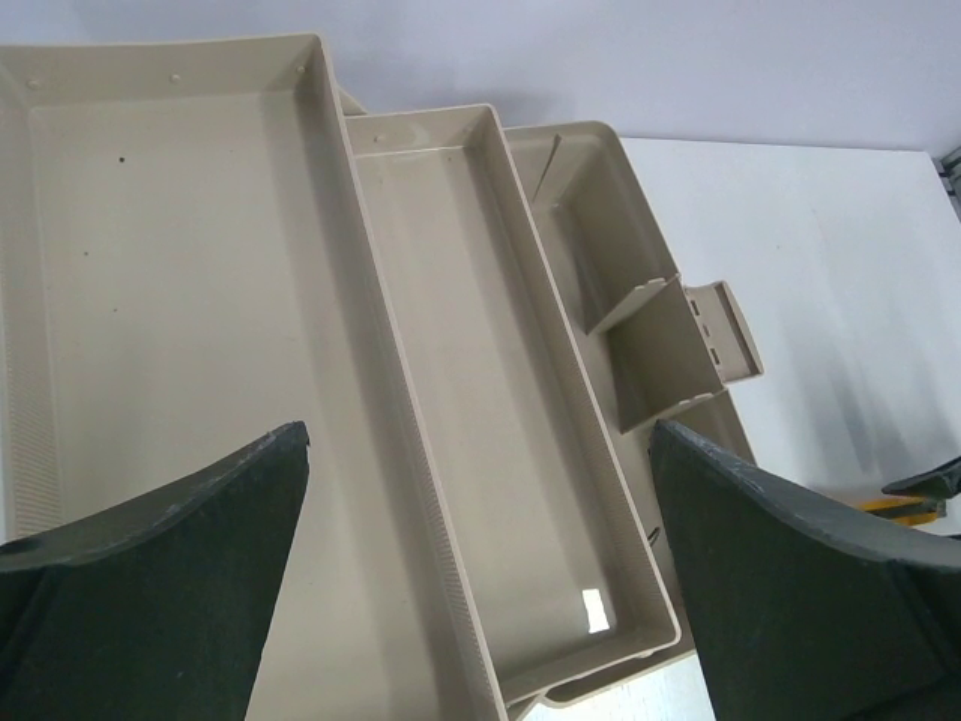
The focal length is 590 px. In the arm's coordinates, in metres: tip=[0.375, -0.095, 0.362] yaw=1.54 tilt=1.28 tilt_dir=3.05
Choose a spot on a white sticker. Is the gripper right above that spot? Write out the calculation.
White sticker: pixel (593, 609)
Where the gripper would land: (423, 513)
Offset right in the image: about 0.115 m
Offset up in the image: about -0.042 m
Image right, in the arm's axes = (cos(yaw), sin(yaw)) = (cos(1.54), sin(1.54)) = (0.031, 1.000)
Image up, in the arm's axes = (-sin(yaw), cos(yaw)) = (-1.000, 0.031)
Move = offset right * image right + offset up * image up = 0.115 * (0.031, 1.000) + (-0.042) * (-1.000, 0.031) = (0.046, 0.114) m
Target = tip + move = (0.375, -0.095) + (0.046, 0.114) = (0.421, 0.019) m
Distance to move = sqrt(0.046^2 + 0.114^2) = 0.123 m
Lined up (within 0.02 m)? 0.123 >= 0.02, so no
